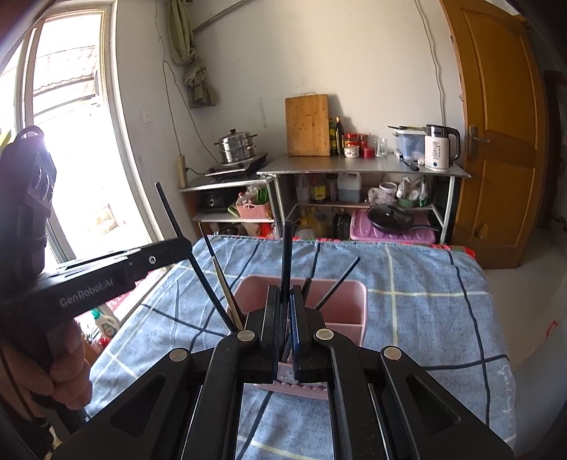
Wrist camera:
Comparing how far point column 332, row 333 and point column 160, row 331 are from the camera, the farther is point column 160, row 331.
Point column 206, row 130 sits 1.57 m from the camera.
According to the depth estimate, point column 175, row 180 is 1.38 m from the camera.
